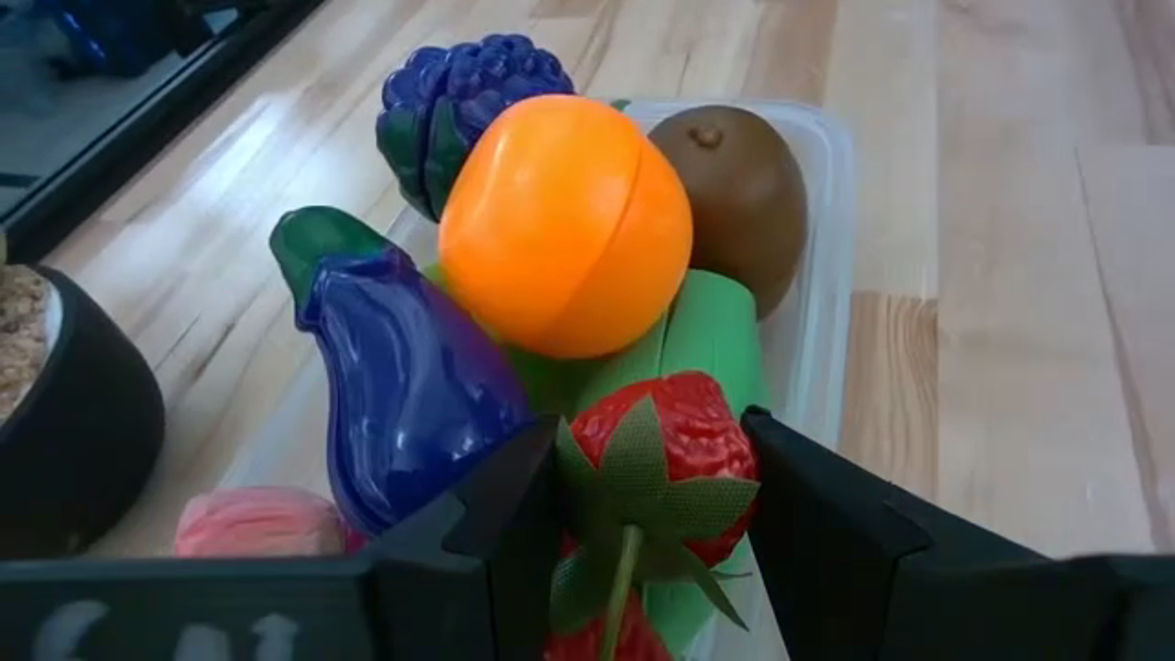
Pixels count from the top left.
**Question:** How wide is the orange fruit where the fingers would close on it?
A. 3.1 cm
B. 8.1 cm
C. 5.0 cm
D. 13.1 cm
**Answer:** C

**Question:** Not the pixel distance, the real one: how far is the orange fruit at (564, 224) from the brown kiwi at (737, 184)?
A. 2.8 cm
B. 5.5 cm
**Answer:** B

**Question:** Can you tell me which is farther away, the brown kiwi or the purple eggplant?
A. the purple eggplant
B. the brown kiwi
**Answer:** B

